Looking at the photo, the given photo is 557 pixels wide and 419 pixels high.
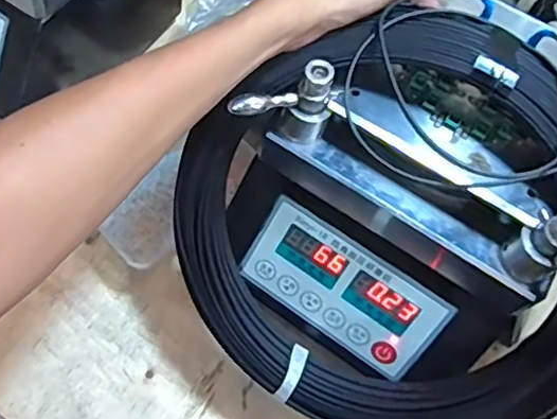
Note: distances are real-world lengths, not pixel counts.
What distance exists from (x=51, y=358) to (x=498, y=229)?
0.409 m

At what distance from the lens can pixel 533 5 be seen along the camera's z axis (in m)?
0.863

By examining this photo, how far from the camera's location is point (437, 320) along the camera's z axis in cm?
49.5

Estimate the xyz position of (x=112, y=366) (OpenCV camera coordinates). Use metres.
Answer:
(-0.159, 0.147, 0.598)

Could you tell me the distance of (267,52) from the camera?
1.264 ft

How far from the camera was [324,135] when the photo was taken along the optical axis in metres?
0.456

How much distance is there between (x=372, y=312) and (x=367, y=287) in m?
0.021

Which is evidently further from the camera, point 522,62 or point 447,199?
point 447,199

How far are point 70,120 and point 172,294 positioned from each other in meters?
0.361

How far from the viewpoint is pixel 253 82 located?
430mm

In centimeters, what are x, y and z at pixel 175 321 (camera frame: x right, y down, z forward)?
(-10.4, 10.9, 62.6)

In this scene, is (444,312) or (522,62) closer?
(522,62)

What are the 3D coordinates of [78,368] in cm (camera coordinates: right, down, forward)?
(-19.0, 14.8, 59.3)

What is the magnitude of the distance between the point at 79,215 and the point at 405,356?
0.983ft

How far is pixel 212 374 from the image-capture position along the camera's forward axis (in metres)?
0.613

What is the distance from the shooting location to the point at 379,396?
0.496 metres

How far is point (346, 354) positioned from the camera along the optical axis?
542mm

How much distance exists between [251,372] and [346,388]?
0.073 meters

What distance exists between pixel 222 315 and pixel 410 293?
0.144m

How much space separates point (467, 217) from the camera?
0.464m

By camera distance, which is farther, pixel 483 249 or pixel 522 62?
pixel 483 249
